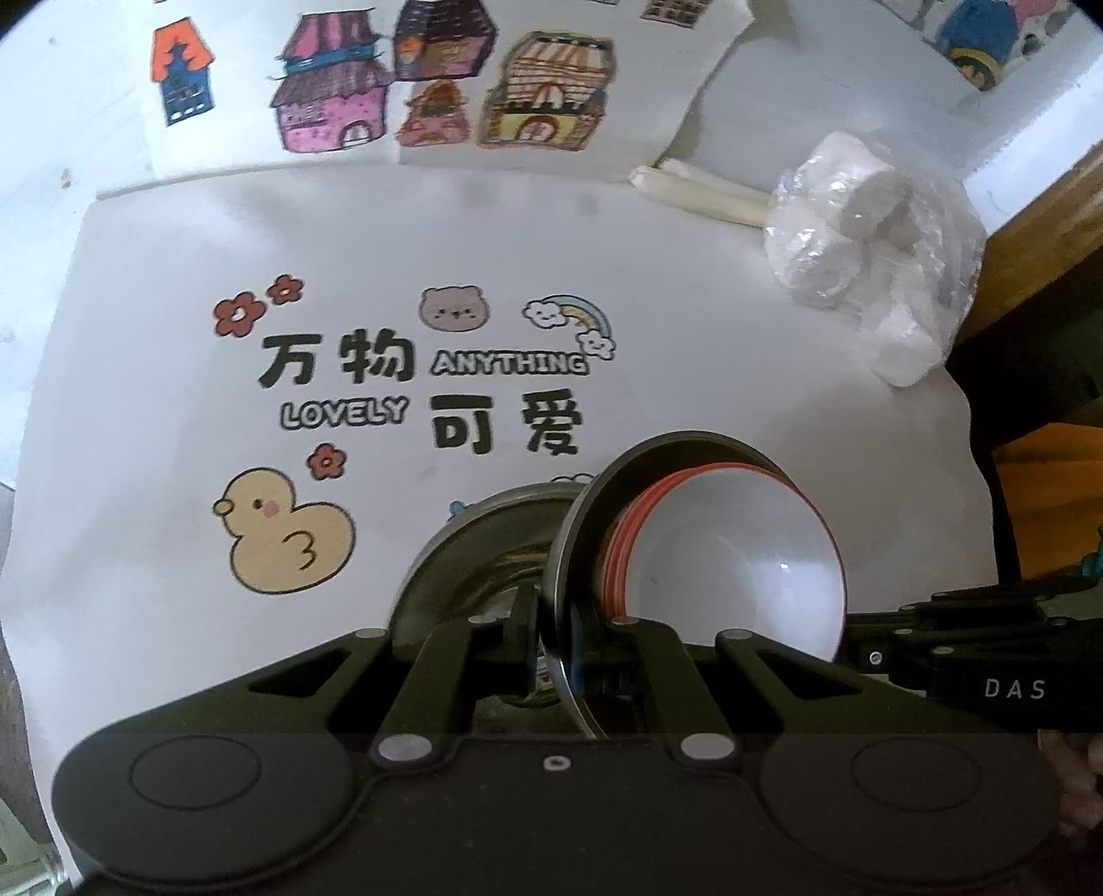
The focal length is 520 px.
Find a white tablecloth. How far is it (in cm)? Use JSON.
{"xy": [173, 621], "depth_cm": 18.9}
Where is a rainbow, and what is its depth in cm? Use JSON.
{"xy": [587, 313], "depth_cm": 31.1}
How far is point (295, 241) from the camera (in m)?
0.266
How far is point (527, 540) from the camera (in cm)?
15.9
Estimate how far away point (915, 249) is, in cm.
28.8
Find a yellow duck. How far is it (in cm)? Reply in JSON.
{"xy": [287, 542], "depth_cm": 22.0}
